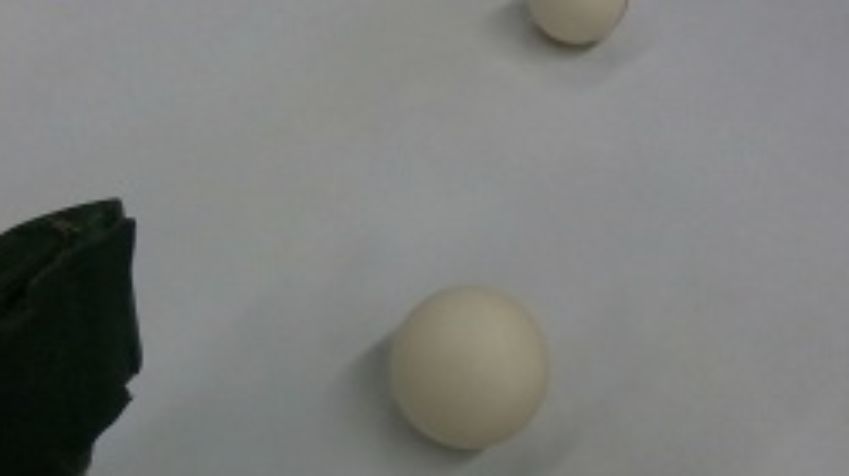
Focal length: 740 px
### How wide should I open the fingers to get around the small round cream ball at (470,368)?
I'd put it at 4 cm.

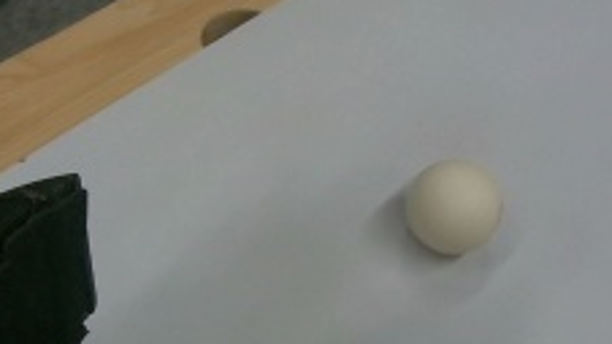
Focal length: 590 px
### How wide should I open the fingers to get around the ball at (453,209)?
I'd put it at 4 cm.

